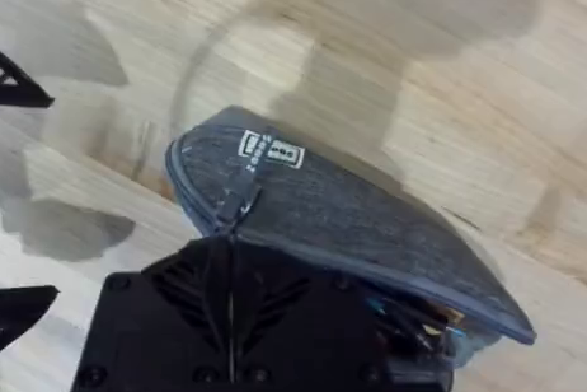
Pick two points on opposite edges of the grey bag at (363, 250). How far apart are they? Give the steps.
True size ≈ 22.5 cm
Edge pixels: (174, 142), (524, 343)
Apparent size = √((524 - 174)² + (343 - 142)²) = 404 px
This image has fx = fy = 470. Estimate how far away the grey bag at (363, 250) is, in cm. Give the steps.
Distance = focal length × true size / apparent size = 470 × 22.5 / 404 = 26.2 cm
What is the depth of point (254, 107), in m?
0.306
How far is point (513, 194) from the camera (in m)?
0.298
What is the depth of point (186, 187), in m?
0.257
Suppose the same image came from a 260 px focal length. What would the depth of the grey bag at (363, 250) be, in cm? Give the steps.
Distance = focal length × true size / apparent size = 260 × 22.5 / 404 = 14.5 cm
